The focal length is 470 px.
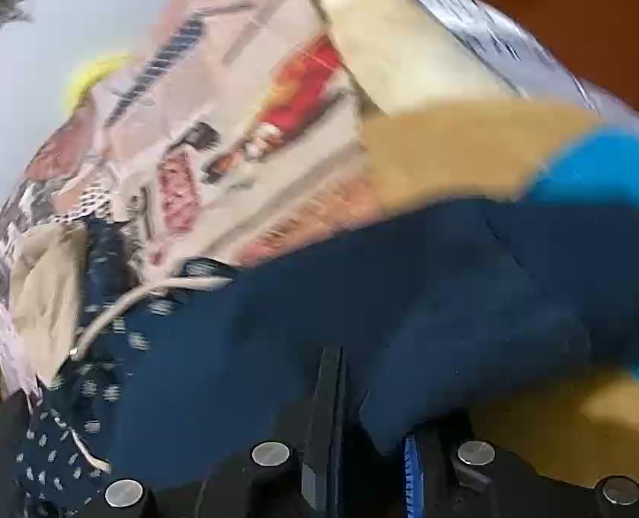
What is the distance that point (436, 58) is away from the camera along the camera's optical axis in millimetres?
359

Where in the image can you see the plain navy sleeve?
[492, 293]

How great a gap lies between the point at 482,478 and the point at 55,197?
728 mm

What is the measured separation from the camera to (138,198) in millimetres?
474

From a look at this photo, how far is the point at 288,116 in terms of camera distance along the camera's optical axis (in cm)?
40.1

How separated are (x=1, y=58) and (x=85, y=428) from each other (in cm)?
130.2

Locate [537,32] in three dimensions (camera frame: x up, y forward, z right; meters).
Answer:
(0.483, 0.834, 0.452)

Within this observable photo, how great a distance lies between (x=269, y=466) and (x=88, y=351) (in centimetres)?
25.4

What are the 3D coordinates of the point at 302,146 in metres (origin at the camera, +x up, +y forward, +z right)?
(0.076, 0.310, -0.012)

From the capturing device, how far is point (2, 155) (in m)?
1.259

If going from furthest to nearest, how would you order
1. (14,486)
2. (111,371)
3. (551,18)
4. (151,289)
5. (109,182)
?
(551,18)
(109,182)
(14,486)
(111,371)
(151,289)

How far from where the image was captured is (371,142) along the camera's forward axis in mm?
256

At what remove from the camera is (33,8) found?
3.283 ft

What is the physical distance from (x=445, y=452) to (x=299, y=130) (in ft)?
1.045

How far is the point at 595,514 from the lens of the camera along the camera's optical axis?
5.8cm

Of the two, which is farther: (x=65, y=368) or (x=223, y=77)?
(x=223, y=77)

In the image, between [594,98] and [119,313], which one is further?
[594,98]

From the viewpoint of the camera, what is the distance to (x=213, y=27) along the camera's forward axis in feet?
1.735
